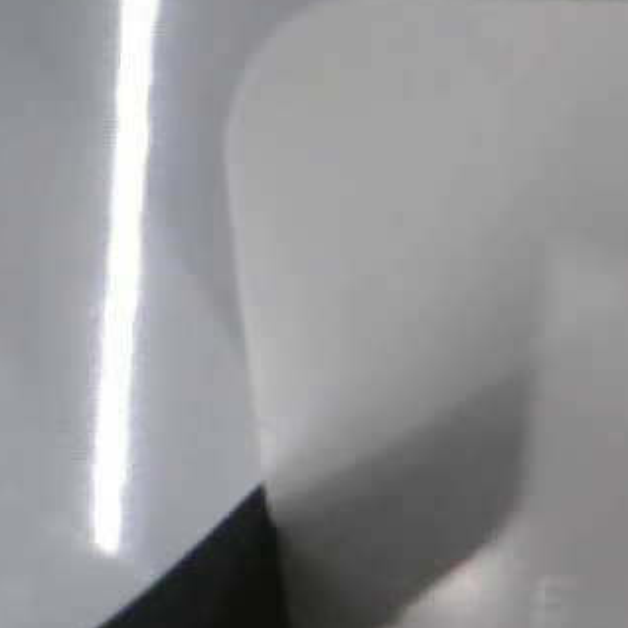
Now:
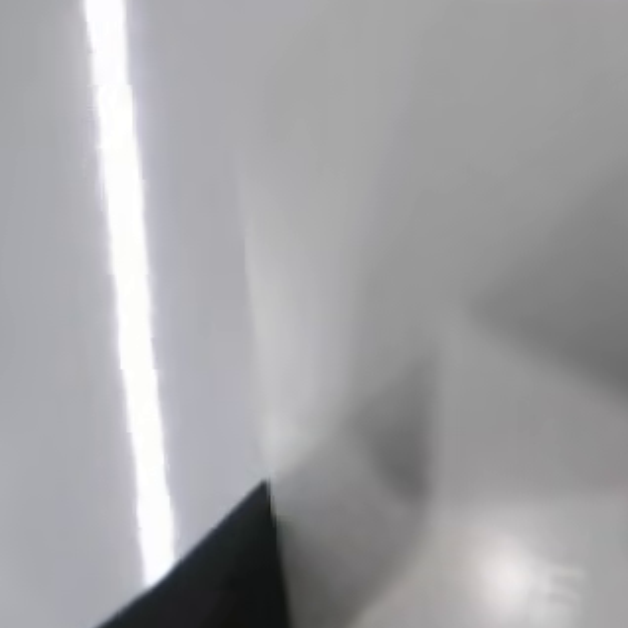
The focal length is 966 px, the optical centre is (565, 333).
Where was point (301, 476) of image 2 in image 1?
moved
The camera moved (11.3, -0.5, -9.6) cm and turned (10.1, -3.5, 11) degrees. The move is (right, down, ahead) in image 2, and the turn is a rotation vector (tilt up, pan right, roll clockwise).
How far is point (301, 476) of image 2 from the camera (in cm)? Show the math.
In image 1: it moved, so can't triangulate
Depth ≈ 10.4 cm
